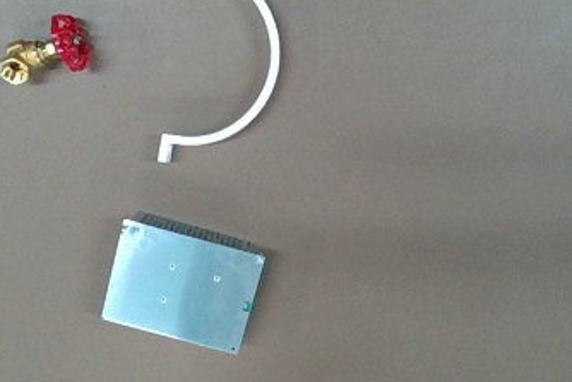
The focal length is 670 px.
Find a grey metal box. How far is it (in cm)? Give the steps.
Location: (184, 280)
Edge pixels: (114, 263), (254, 300)
Span in pixels = sqrt((254 - 114)^2 + (300 - 263)^2) = 145 px
True span: about 13.1 cm
Distance = focal length * true span / span in pixels = 670 * 13.1 / 145 = 60.5 cm
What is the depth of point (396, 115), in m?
0.60
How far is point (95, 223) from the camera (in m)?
0.63
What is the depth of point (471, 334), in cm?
63.4
